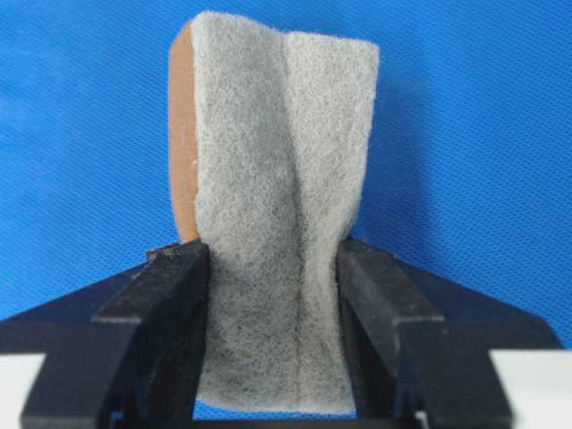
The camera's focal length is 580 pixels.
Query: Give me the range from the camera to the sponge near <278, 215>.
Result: 13.8 centimeters
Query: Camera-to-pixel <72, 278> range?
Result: 18.9 centimeters
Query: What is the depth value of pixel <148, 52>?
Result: 19.7 centimeters
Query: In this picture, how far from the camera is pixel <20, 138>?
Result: 19.7 centimeters
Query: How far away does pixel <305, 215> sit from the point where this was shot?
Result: 14.1 centimeters
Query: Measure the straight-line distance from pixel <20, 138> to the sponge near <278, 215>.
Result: 10.9 centimeters
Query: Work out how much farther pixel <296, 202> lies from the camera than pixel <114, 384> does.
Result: 6.1 centimeters
